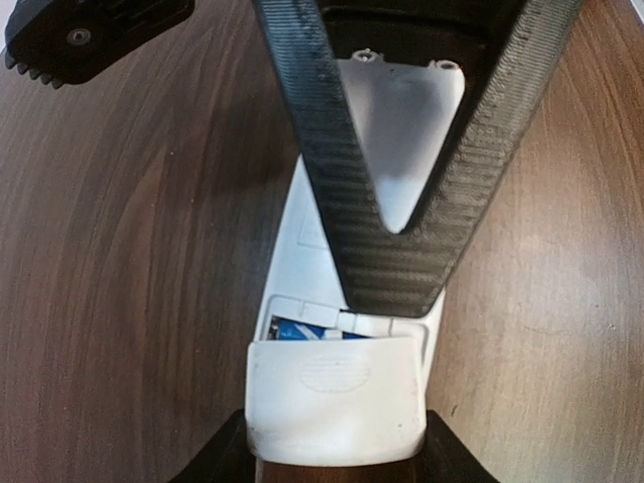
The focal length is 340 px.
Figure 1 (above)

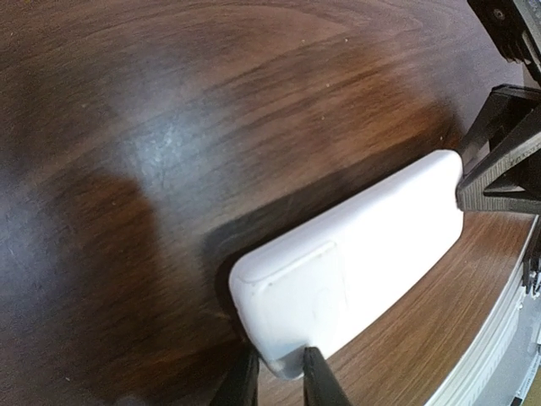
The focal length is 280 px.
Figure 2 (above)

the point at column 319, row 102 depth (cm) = 11.0
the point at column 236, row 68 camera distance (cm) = 9.3
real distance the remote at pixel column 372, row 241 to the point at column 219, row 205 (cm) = 5.6
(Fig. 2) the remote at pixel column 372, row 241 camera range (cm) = 10.0
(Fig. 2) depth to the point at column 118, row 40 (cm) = 7.3
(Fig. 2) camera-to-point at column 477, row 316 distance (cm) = 20.5
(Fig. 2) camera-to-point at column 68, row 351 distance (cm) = 6.9
